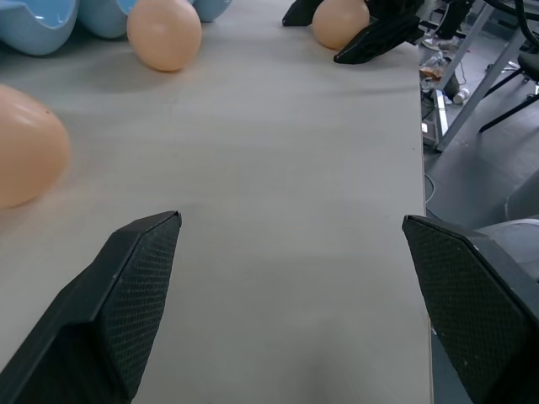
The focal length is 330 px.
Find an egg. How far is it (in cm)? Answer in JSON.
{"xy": [34, 138], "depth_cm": 10.3}
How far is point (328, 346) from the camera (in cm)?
9.8
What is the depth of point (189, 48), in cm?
19.1
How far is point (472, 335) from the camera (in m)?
0.067
